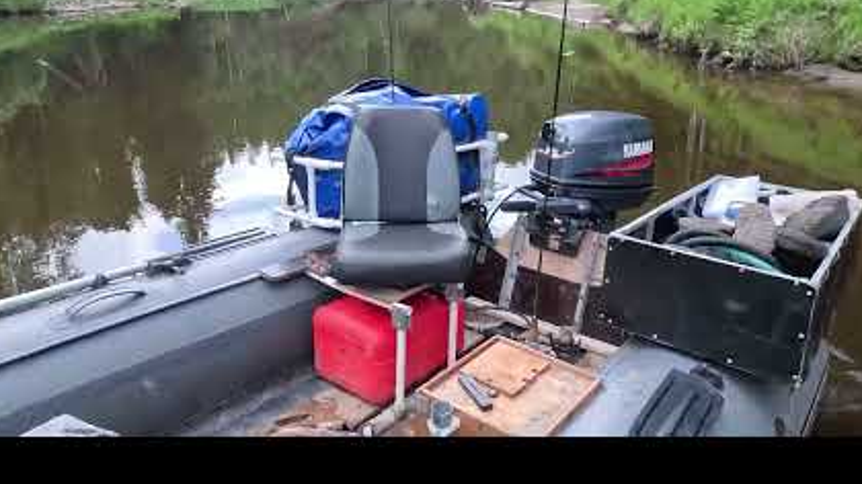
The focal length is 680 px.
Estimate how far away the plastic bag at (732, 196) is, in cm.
283.4
